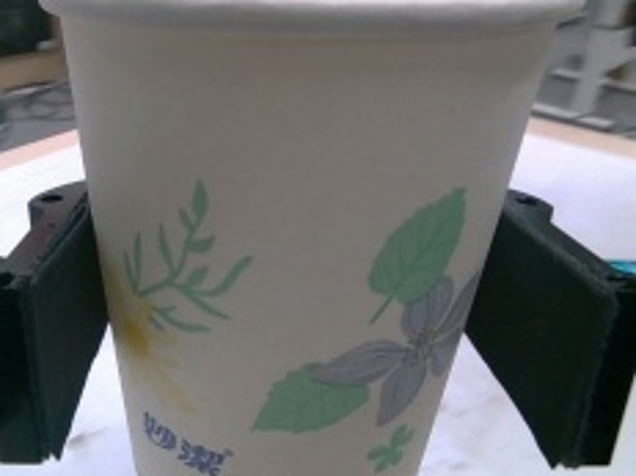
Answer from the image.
1. If I'm looking through this camera, how far away is the cup at [306, 163]?
6 centimetres
2. Give me the depth of the surface at [161, 204].
7 centimetres
3. Estimate the true distance between the surface at [466, 394] and the cup at [306, 163].
23 centimetres
4. How far away from the viewer does the surface at [111, 249] sit?
8 centimetres
